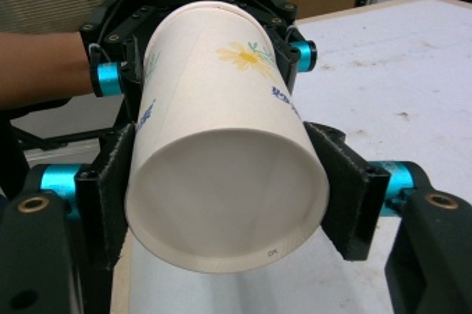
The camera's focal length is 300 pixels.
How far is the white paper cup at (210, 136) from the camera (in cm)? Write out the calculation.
Real size ≈ 4.7 cm
Opposite edges: (138, 127), (313, 151)
Size in the image = sqrt((313 - 138)^2 + (151 - 127)^2) = 177 px
Distance from the camera = focal length * real size / size in the image = 300 * 4.7 / 177 = 8.0 cm
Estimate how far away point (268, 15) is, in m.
0.168
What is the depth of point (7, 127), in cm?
43.3
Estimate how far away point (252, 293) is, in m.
0.177
